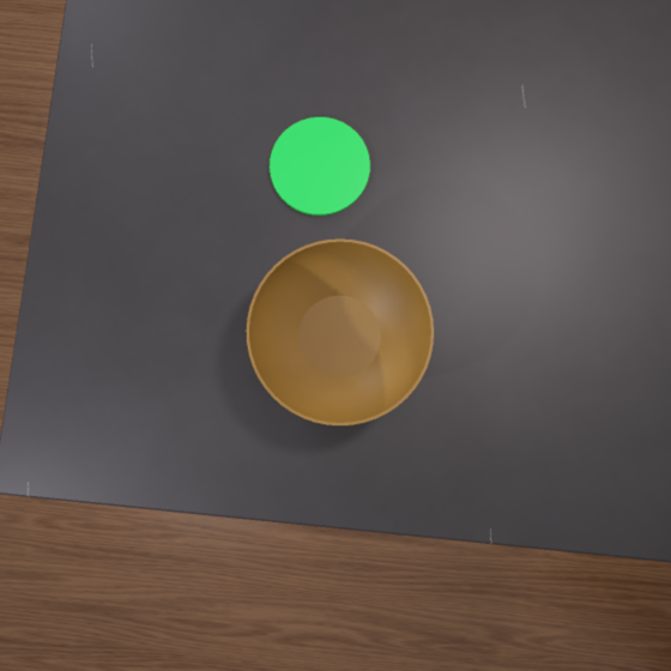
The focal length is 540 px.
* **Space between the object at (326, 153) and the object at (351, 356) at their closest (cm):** 5.2 centimetres
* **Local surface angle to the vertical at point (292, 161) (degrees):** 90°
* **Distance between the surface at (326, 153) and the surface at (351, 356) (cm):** 18.0 centimetres
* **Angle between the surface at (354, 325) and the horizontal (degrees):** 0°
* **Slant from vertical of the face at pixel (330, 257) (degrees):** 30°
